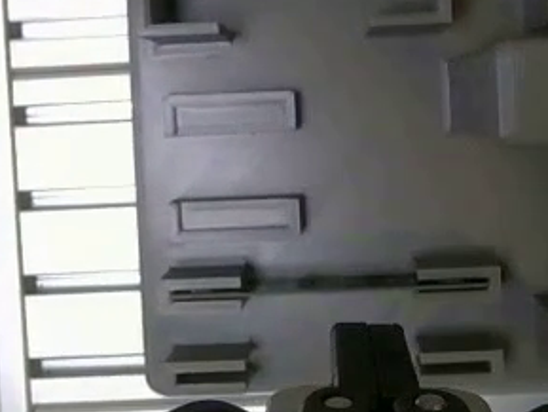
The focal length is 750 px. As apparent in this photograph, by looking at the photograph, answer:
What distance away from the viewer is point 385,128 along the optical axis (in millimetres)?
331

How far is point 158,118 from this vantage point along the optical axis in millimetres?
338

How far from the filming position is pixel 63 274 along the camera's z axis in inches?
14.32

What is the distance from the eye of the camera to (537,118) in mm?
193

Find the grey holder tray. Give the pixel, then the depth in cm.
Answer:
(351,126), 33.2 cm

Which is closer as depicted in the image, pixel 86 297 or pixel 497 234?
pixel 497 234

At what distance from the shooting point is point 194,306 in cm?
33.9

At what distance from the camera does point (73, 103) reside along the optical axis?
35.1 centimetres

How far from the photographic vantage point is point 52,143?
0.354m

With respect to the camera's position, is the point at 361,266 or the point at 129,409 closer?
the point at 361,266

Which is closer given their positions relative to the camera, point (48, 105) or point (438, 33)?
point (438, 33)

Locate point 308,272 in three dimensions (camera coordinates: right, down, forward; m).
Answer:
(0.016, 0.029, 0.343)

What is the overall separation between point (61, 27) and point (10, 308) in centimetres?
13.4

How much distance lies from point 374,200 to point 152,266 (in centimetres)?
10.5

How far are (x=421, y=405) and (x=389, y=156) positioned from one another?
228 millimetres

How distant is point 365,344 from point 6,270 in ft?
0.873

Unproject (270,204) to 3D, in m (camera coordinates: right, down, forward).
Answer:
(-0.001, -0.001, 0.331)

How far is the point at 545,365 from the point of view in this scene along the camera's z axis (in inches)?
12.87
